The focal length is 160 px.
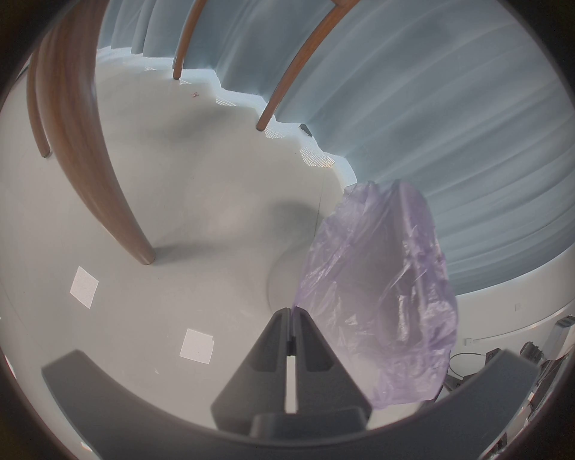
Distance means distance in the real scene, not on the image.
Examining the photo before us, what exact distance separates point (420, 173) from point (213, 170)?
74.0 cm

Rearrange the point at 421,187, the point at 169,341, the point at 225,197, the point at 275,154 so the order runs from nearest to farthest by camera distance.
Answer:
the point at 169,341, the point at 225,197, the point at 275,154, the point at 421,187

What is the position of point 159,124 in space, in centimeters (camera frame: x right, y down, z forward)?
(-29.9, -25.2, 25.2)

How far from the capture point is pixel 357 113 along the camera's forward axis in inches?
14.50

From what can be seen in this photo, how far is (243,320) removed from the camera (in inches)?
9.03

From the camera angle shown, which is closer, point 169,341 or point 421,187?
point 169,341

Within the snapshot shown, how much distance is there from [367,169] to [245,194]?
0.495 m

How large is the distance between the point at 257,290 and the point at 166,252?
0.162 m

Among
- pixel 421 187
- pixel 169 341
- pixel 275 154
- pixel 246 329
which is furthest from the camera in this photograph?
pixel 421 187

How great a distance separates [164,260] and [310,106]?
0.549 m

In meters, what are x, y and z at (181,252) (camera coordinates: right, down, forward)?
(-0.166, 0.033, 0.214)

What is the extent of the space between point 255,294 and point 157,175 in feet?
0.938

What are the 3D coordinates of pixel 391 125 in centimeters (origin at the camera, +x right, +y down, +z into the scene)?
(34.3, -35.1, 38.9)

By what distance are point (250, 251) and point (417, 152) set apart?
61.5 cm

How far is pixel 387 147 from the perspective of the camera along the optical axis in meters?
0.456

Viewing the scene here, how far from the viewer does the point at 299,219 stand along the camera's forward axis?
36.9 centimetres

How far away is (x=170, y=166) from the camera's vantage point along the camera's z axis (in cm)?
24.4

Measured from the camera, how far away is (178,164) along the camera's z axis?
0.253 meters

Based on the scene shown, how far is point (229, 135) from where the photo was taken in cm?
34.4

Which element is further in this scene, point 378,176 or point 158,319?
point 378,176

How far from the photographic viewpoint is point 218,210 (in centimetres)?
27.1

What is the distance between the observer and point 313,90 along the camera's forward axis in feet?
1.144
